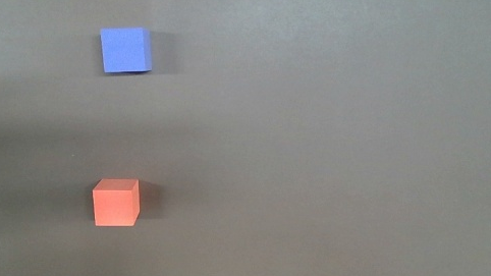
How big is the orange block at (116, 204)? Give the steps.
Real size ≈ 7.5 cm
Opposite edges: (116, 179), (116, 225)
Size in the image = 225 - 179 = 46 px
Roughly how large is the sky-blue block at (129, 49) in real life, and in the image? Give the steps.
Real size ≈ 6.8 cm
Opposite edges: (102, 50), (150, 49)
Size in the image = sqrt((150 - 102)^2 + (50 - 49)^2) = 48 px
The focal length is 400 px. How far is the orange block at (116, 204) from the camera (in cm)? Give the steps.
Depth = focal length * real size / size in the image = 400 * 7.5 / 46 = 65.2 cm
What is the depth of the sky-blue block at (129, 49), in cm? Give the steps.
Depth = focal length * real size / size in the image = 400 * 6.8 / 48 = 56.7 cm
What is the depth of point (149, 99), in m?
0.633
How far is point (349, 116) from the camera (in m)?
0.640
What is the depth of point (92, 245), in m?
0.704
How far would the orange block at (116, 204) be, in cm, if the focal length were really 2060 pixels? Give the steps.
Depth = focal length * real size / size in the image = 2060 * 7.5 / 46 = 335.9 cm
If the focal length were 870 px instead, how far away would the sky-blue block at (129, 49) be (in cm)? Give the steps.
Depth = focal length * real size / size in the image = 870 * 6.8 / 48 = 123.2 cm
